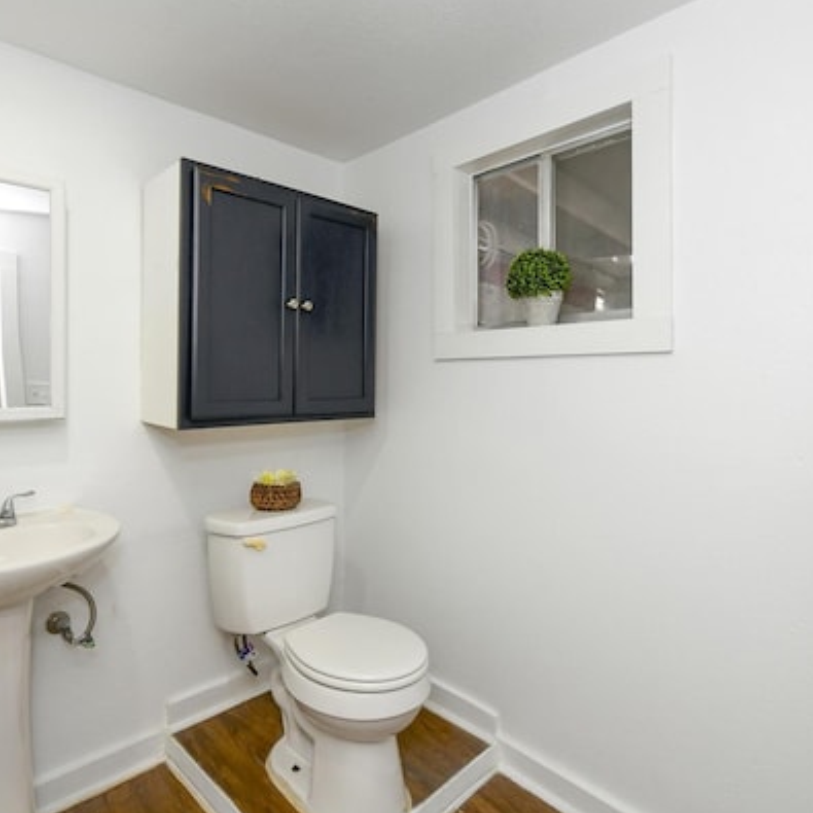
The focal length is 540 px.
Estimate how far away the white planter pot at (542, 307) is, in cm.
167.6
